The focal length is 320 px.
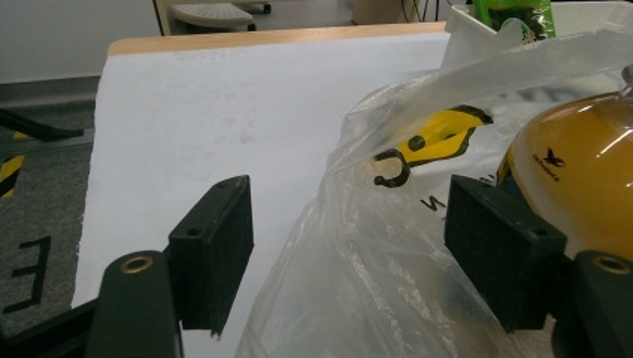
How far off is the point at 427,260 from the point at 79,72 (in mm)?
1514

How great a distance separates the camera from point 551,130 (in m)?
0.109

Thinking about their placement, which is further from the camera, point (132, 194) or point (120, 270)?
point (132, 194)

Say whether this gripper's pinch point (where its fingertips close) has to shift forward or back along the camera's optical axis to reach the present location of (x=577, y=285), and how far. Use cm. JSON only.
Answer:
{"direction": "back", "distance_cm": 5.2}

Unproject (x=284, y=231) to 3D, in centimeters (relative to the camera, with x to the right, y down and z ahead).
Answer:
(-2.1, 3.7, 22.2)

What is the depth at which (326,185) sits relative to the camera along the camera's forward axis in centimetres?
24.7

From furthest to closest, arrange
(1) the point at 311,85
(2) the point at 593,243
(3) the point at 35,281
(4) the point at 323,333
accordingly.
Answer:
(3) the point at 35,281 > (1) the point at 311,85 > (4) the point at 323,333 > (2) the point at 593,243

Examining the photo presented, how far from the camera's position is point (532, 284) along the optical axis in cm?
6.8

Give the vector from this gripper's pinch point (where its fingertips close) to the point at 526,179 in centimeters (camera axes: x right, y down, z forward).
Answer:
(5.8, -0.6, -0.8)

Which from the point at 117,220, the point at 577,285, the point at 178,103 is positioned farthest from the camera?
the point at 178,103

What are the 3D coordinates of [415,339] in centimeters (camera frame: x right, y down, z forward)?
(5.4, 8.7, 17.4)

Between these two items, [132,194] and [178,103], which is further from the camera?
[178,103]

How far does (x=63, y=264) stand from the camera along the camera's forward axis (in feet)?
2.698

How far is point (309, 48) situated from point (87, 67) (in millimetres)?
1235

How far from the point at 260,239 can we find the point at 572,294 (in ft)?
0.586

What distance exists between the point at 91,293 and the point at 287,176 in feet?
0.479

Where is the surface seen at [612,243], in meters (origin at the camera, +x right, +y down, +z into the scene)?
(0.082, 0.018, 0.089)

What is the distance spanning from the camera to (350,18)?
2.069 metres

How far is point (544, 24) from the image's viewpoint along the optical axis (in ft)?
1.109

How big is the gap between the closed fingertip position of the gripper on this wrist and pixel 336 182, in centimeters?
13.1

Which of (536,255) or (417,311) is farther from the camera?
(417,311)

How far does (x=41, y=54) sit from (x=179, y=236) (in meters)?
1.524

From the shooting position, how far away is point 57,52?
3.853 ft

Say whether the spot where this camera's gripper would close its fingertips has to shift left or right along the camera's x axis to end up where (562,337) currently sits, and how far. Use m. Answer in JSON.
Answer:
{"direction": "right", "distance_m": 0.038}

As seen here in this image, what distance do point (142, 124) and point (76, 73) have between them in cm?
128.5

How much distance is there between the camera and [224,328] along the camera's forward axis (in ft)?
0.574

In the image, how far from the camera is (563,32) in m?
0.427
